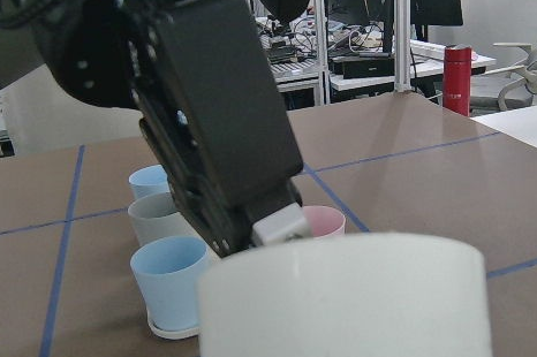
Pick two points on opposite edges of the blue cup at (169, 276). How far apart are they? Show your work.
Actual span ≈ 9.7 cm
Edges: (169, 236), (169, 331)
Span in the image = 331 − 236 = 95 px
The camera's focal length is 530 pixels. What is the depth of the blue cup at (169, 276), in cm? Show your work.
Distance = focal length × actual span / span in the image = 530 × 9.7 / 95 = 54.1 cm
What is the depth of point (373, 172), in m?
0.919
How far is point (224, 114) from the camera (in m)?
0.208
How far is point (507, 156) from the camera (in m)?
0.938
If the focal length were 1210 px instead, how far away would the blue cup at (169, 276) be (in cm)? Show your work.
Distance = focal length × actual span / span in the image = 1210 × 9.7 / 95 = 123.5 cm
